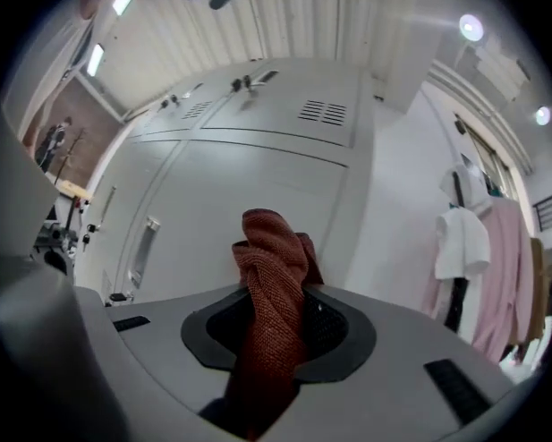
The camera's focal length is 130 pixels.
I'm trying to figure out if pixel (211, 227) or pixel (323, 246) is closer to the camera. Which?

Pixel (323, 246).

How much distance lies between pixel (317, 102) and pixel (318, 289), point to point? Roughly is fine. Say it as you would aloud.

Two hundred sixty-five millimetres.

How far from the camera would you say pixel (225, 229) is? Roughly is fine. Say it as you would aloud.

One hundred thirty-one millimetres.

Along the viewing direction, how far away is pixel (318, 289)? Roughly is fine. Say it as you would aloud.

Eighty-four millimetres.

